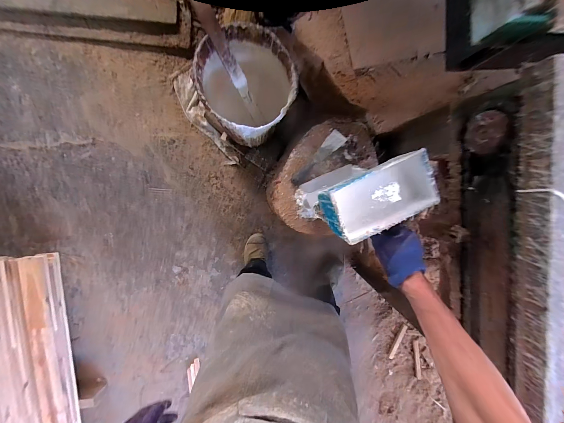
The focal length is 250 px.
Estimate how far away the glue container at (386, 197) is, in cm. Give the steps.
Opposite edges: (324, 220), (433, 170)
True size ≈ 21.9 cm
Apparent size = √((433 − 324)² + (220 − 170)²) = 120 px
Distance from the camera = focal length × true size / apparent size = 250 × 21.9 / 120 = 45.6 cm
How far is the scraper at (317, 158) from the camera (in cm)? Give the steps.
Opposite edges: (342, 134), (294, 185)
True size ≈ 19.6 cm
Apparent size = √((342 − 294)² + (185 − 134)²) = 70 px
Distance from the camera = focal length × true size / apparent size = 250 × 19.6 / 70 = 70.0 cm
